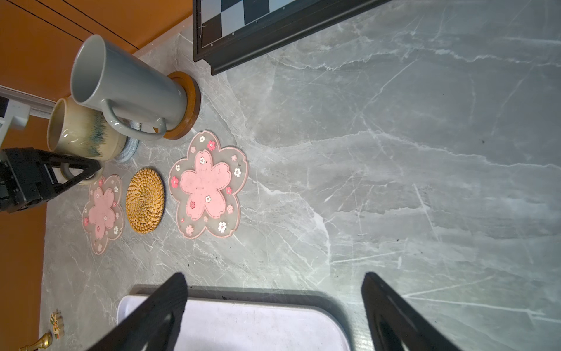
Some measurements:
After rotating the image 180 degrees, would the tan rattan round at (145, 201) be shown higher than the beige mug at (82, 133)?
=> yes
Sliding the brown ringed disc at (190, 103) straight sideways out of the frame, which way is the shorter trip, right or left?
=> left
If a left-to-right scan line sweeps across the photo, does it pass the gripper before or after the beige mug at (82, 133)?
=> after
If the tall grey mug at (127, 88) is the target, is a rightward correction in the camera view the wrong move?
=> yes
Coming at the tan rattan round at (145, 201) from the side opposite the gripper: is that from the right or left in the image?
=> left
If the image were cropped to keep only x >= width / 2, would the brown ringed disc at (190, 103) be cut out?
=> yes
